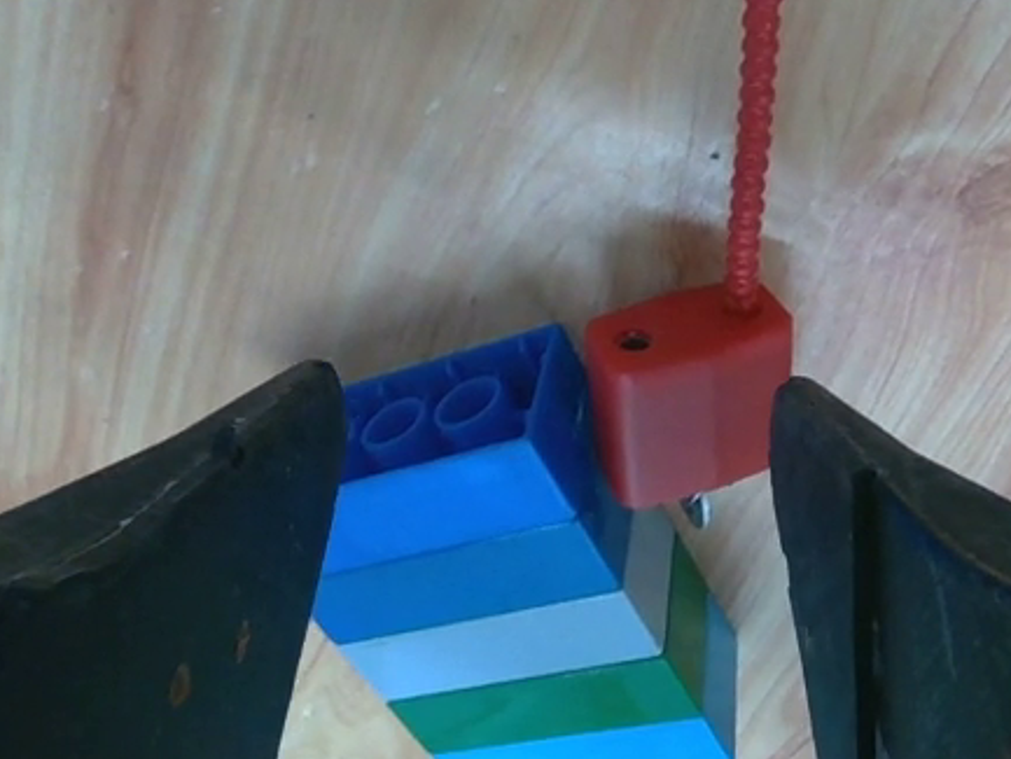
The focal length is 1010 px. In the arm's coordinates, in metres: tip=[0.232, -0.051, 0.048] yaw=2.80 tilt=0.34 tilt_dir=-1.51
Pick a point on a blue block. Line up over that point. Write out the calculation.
Blue block: pixel (468, 468)
Spot straight below the gripper: (587, 260)
Gap right in the picture ≈ -0.015 m
Gap up in the picture ≈ -0.022 m
Picture right, in the arm's axes = (cos(yaw), sin(yaw)) = (cos(2.80), sin(2.80)) = (-0.942, 0.335)
Picture up, in the arm's axes = (-sin(yaw), cos(yaw)) = (-0.335, -0.942)
Move = gap right * picture right + gap up * picture up = -0.015 * (-0.942, 0.335) + (-0.022) * (-0.335, -0.942) = (0.021, 0.016) m
Target = tip + move = (0.232, -0.051) + (0.021, 0.016) = (0.253, -0.035) m
Distance to move = sqrt(0.021^2 + 0.016^2) = 0.026 m
Already lined up (within 0.02 m)? 0.026 >= 0.02, so no
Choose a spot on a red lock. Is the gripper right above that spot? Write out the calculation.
Red lock: pixel (687, 356)
Spot straight below the gripper: (587, 260)
Gap right in the picture ≈ 0.020 m
Gap up in the picture ≈ -0.003 m
Picture right, in the arm's axes = (cos(yaw), sin(yaw)) = (cos(2.80), sin(2.80)) = (-0.942, 0.335)
Picture up, in the arm's axes = (-sin(yaw), cos(yaw)) = (-0.335, -0.942)
Move = gap right * picture right + gap up * picture up = 0.020 * (-0.942, 0.335) + (-0.003) * (-0.335, -0.942) = (-0.018, 0.010) m
Target = tip + move = (0.232, -0.051) + (-0.018, 0.010) = (0.214, -0.041) m
Distance to move = sqrt((-0.018)^2 + 0.010^2) = 0.021 m
Lined up (within 0.02 m)? 0.021 >= 0.02, so no
